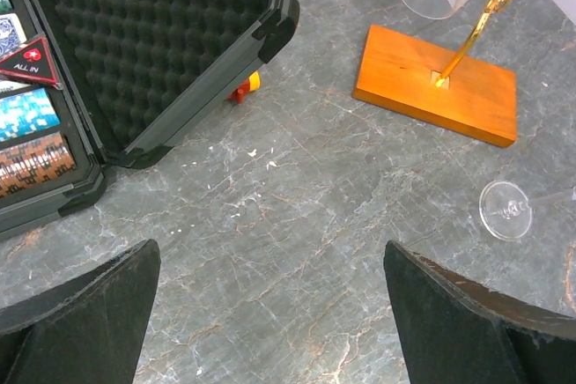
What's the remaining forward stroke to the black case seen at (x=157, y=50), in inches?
9.6 in
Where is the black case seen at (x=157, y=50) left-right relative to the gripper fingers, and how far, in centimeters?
left by 10.6 cm
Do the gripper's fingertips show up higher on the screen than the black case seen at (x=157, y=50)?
no
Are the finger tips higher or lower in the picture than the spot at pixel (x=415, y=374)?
higher
